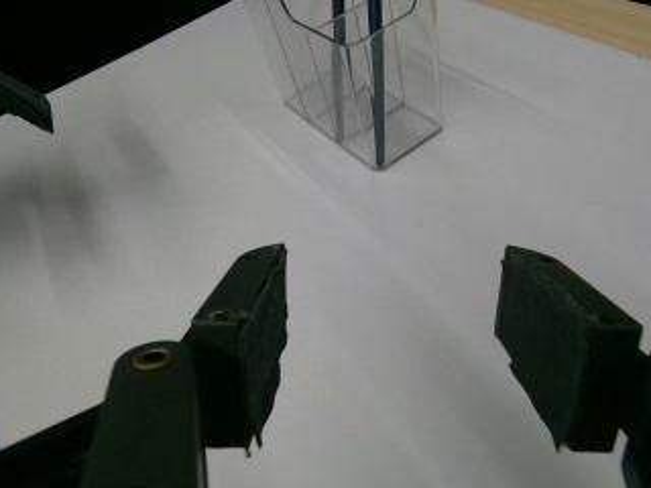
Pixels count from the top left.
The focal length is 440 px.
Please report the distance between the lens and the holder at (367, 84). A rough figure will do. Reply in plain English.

Seen from the camera, the holder at (367, 84) lies at a depth of 24 cm.

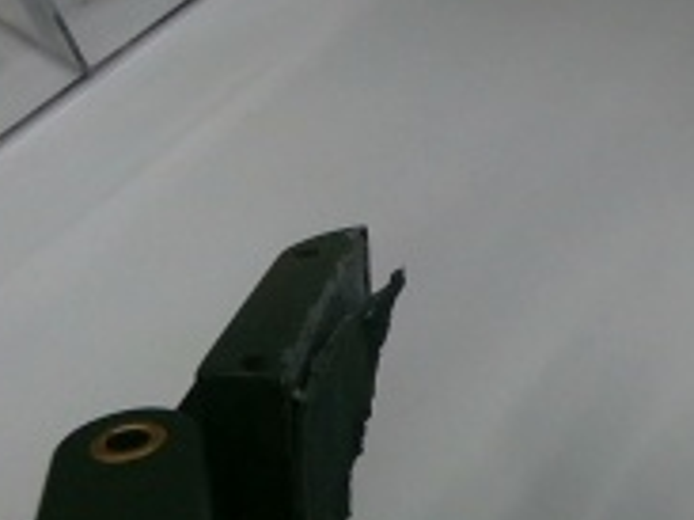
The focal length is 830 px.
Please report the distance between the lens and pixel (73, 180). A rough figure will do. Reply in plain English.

Seen from the camera, pixel (73, 180) lies at a depth of 24 cm.

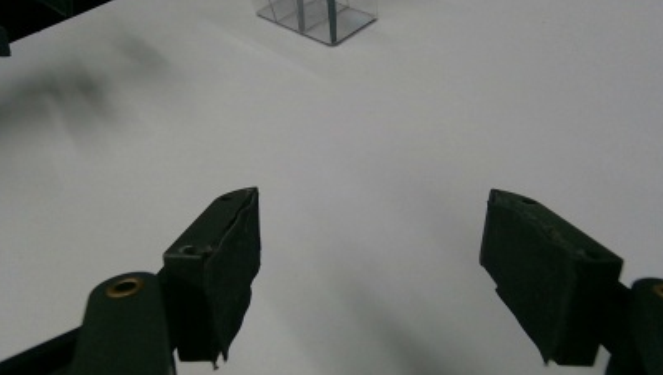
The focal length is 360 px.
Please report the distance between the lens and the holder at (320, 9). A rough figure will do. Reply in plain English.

Seen from the camera, the holder at (320, 9) lies at a depth of 29 cm.

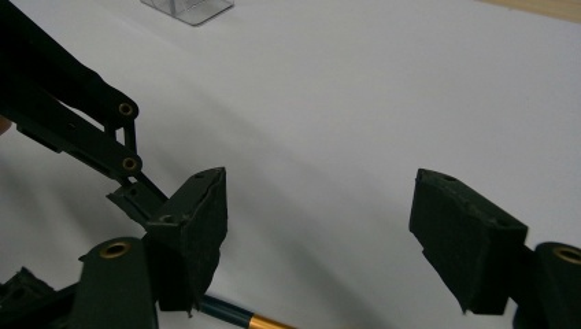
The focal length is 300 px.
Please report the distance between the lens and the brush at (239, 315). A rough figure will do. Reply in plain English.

Seen from the camera, the brush at (239, 315) lies at a depth of 14 cm.

